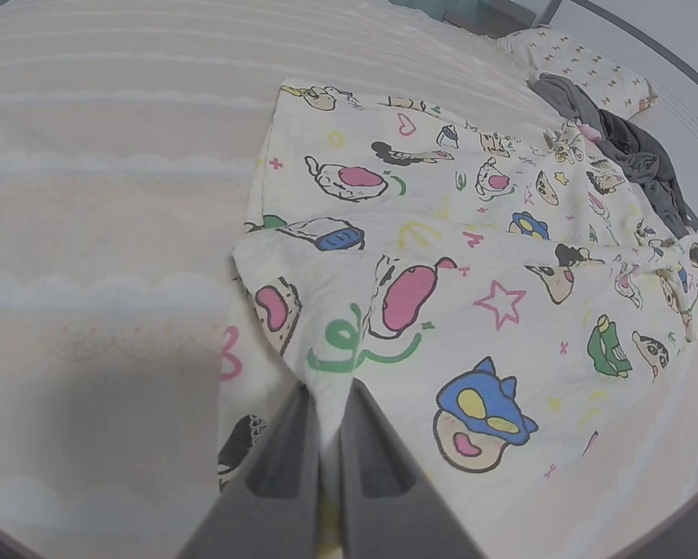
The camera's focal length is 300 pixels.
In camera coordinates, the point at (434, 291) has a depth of 13 centimeters.
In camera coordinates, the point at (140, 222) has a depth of 12 centimeters.
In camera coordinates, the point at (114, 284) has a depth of 10 centimeters.
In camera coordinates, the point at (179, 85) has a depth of 18 centimeters.
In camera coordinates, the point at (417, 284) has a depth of 13 centimeters.
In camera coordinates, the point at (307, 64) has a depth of 26 centimeters.
